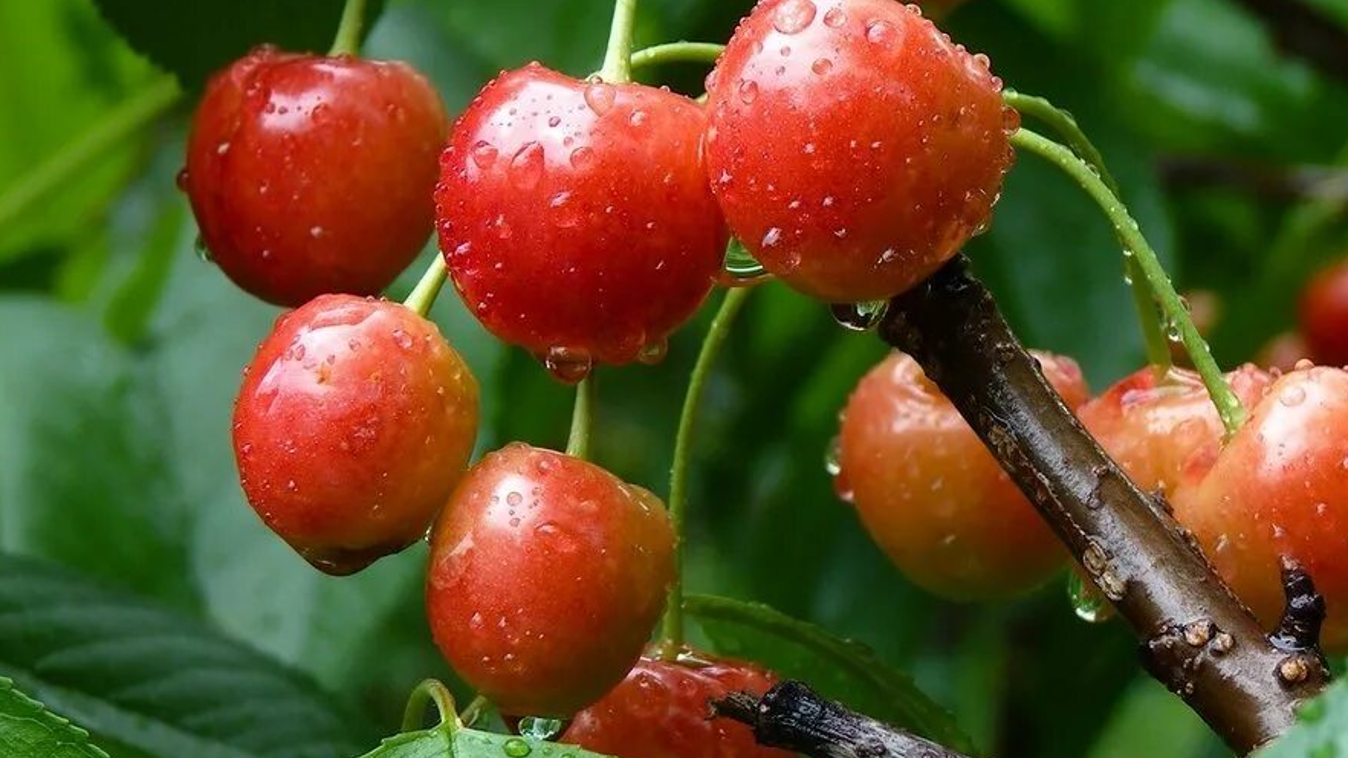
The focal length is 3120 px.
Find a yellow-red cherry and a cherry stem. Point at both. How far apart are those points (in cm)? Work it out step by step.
Yellow-red cherry: at (352, 427), depth ≈ 22.1 cm
Cherry stem: at (683, 450), depth ≈ 25.7 cm
Difference across the image ≈ 2.3 cm
Depth difference = 25.7 - 22.1 = 3.6 cm
Distance = sqrt(difference across the image^2 + depth difference^2) = sqrt(2.3^2 + 3.6^2) = 4.3 cm
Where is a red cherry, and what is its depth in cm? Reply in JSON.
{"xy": [852, 141], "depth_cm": 21.0}
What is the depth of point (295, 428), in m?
0.222
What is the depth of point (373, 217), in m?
0.248
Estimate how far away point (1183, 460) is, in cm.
23.7
